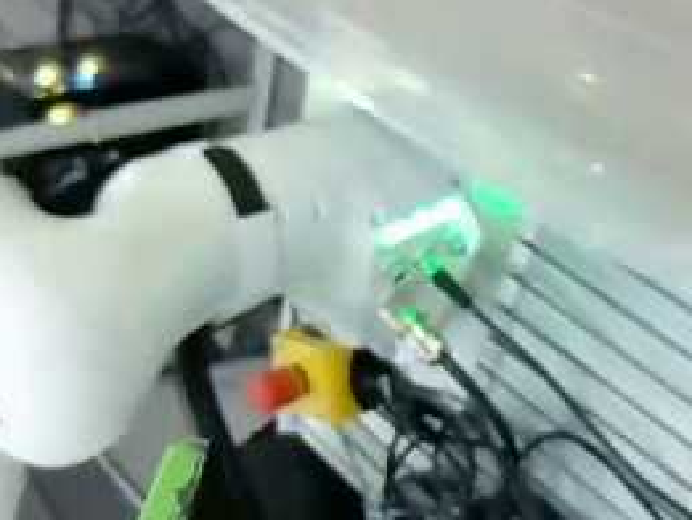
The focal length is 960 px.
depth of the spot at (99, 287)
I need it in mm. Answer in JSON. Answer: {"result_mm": 521}
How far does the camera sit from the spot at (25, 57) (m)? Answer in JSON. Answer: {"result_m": 2.186}
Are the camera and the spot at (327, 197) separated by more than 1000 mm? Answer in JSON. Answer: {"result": false}
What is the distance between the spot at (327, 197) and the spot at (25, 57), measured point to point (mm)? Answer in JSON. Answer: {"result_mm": 1778}
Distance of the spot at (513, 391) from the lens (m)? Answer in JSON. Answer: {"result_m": 0.704}
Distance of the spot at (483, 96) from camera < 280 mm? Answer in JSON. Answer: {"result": false}
